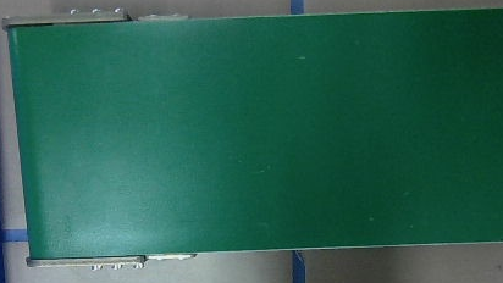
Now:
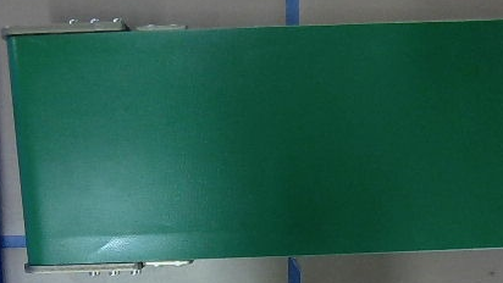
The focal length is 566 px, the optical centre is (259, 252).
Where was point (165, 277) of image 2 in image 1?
[168, 271]
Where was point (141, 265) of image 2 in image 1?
[143, 258]
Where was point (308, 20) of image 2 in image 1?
[313, 9]
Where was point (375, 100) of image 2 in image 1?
[381, 91]
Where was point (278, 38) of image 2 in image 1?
[283, 28]
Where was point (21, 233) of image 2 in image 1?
[23, 227]
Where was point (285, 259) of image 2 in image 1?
[289, 252]
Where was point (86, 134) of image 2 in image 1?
[87, 126]
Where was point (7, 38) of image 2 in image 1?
[8, 29]
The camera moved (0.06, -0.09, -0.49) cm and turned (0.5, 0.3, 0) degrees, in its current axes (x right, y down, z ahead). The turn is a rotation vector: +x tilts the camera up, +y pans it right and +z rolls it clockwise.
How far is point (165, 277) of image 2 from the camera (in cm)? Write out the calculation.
Match in image 1: (168, 271)
Lens distortion: small
Corrected for the turn = (168, 271) rotated by (-0.5, -0.3, 0) degrees = (165, 276)
Parallax in y = 276 - 277 = -1 px, too small to triangulate
Depth ≈ 45.4 cm
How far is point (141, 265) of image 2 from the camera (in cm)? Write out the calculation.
Match in image 1: (143, 258)
Lens distortion: small
Corrected for the turn = (143, 258) rotated by (-0.5, -0.3, 0) degrees = (140, 263)
Parallax in y = 263 - 265 = -2 px, too small to triangulate
Depth ≈ 38.4 cm
